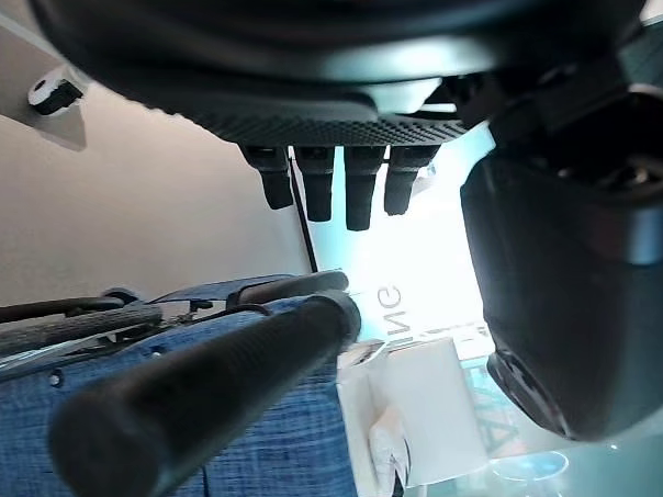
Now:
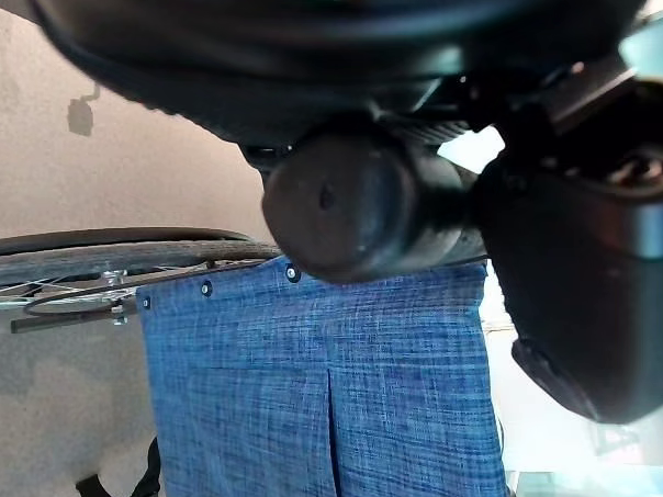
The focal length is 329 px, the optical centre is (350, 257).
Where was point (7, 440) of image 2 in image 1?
out of view
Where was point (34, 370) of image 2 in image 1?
out of view
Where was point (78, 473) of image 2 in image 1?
out of view
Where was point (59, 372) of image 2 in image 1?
out of view
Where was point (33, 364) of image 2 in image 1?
out of view
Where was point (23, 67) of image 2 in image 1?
out of view
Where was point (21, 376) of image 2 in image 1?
out of view
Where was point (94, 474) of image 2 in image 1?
out of view
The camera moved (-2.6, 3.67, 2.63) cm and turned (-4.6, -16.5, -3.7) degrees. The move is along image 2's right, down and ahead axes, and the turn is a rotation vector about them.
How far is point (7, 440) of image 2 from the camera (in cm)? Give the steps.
In image 1: out of view, so can't triangulate
Depth ≈ 51.3 cm
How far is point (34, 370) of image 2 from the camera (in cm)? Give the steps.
In image 1: out of view, so can't triangulate
Depth ≈ 56.0 cm
